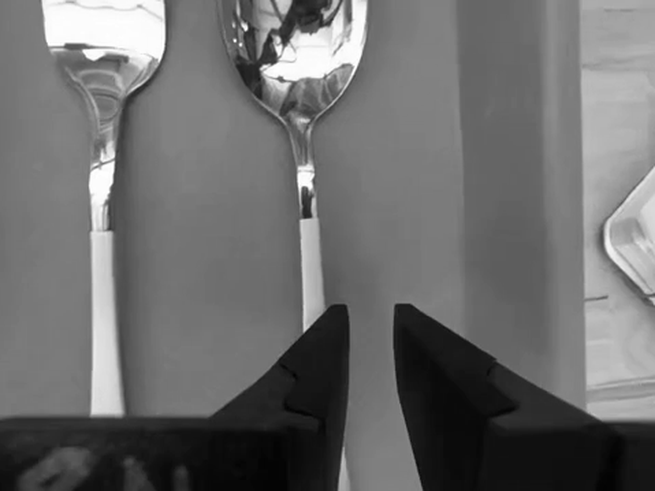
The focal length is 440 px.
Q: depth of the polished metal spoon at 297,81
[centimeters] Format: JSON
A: {"answer_cm": 10.5}
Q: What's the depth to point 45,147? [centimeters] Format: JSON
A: {"answer_cm": 10.0}
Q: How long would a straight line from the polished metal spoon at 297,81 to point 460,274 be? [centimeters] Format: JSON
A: {"answer_cm": 6.6}
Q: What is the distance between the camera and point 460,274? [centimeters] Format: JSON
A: {"answer_cm": 12.2}
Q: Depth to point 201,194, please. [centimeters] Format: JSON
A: {"answer_cm": 10.7}
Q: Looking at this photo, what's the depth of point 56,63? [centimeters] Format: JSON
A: {"answer_cm": 9.8}
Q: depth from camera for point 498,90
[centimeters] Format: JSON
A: {"answer_cm": 11.4}
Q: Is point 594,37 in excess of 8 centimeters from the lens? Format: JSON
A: {"answer": true}
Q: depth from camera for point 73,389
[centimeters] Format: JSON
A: {"answer_cm": 10.7}
